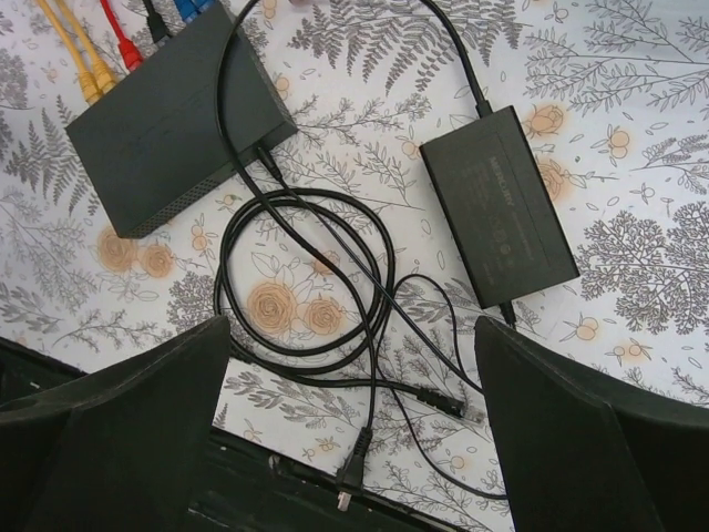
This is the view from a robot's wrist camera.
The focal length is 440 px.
| the black power adapter near x=499, y=204 aperture needed | 0.057m. |
| length (the black power adapter near x=499, y=204) | 0.103m. |
| the loose plug near x=449, y=402 range from camera | 0.294m. |
| spatial distance the black power adapter near x=499, y=204 to the black plug near x=156, y=22 | 0.281m. |
